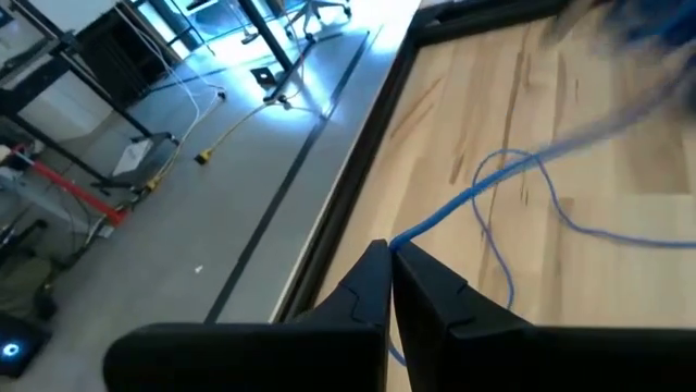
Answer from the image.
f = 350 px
Camera-to-point at (107, 193) range, in inches? Leave out the unit.
Answer: 115.1
What distance separates the point at (667, 62) from the camera, in inches? Leave out the unit.
Answer: 12.6
Please report the distance between the lens and the point at (659, 49). Answer in inches. Leave out the unit.
Answer: 13.1
camera to the point at (212, 46) distance pls
Answer in inches. Leave out the unit.
Answer: 165.3
